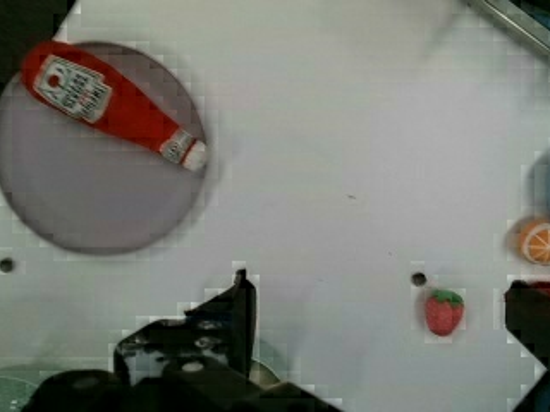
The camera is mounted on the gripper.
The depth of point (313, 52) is 0.597 m.
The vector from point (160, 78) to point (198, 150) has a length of 0.086 m.
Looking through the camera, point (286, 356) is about 0.589 m away.
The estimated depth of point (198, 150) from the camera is 0.534 m.
